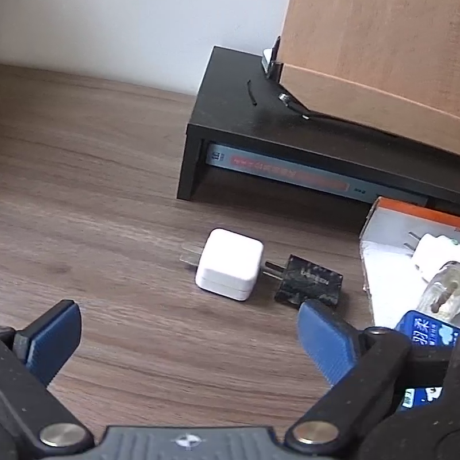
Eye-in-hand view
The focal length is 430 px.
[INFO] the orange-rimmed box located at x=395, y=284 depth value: 32.8 cm
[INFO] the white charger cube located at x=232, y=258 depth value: 29.1 cm
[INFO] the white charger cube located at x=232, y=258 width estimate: 4.1 cm
